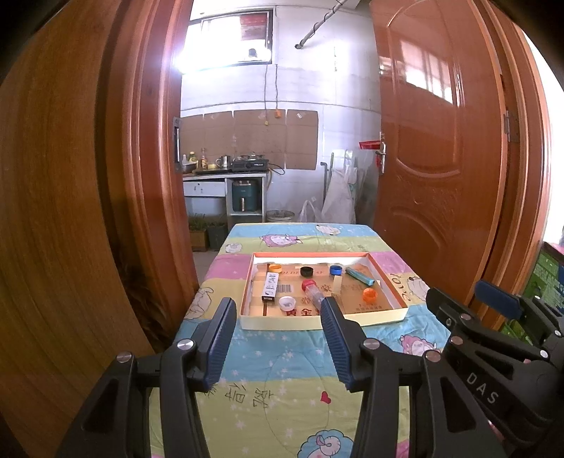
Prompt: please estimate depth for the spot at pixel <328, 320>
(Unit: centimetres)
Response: 10 cm

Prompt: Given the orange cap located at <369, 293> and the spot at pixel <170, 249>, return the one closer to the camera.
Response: The spot at pixel <170, 249>

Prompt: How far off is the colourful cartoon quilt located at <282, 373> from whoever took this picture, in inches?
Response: 10 in

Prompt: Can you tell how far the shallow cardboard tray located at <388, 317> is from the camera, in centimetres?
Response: 33 cm

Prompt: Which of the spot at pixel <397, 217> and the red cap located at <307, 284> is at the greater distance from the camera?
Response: The spot at pixel <397, 217>

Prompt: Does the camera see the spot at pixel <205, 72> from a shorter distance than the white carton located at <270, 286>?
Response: No

